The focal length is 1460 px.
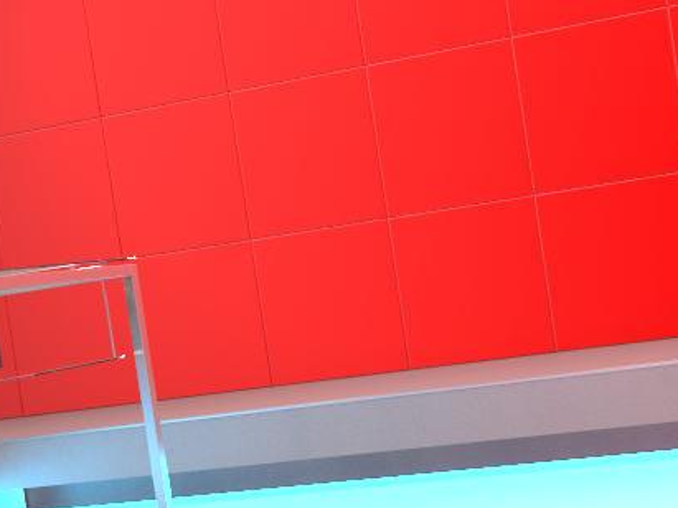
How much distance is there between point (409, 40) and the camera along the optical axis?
4.71 metres

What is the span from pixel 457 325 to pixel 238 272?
0.80m

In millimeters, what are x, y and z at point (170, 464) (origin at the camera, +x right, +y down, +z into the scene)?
(-475, 598, 4204)

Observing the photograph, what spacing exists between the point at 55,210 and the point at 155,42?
707 millimetres

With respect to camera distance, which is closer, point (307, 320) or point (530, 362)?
point (530, 362)

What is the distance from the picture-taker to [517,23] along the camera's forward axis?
15.0 ft

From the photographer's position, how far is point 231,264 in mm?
5003

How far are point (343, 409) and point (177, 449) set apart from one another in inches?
20.9

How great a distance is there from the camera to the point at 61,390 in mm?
5299

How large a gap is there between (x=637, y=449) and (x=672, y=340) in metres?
0.57

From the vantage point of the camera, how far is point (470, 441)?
384 cm

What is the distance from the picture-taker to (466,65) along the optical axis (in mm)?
4635

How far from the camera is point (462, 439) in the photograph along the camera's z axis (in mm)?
3846

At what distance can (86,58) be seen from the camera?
5.19m

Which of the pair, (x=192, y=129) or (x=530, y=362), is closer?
(x=530, y=362)

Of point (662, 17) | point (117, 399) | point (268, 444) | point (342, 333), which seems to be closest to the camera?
point (268, 444)

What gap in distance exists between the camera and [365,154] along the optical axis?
479cm

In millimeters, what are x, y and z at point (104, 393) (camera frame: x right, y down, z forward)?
(-817, 491, 5226)

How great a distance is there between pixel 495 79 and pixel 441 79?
182mm

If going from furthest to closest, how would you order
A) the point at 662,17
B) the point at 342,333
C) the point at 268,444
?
the point at 342,333
the point at 662,17
the point at 268,444

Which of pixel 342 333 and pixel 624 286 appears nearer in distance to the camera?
pixel 624 286

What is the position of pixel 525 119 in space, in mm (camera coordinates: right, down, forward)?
(584, -422, 4564)

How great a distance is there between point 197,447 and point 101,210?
1315 mm
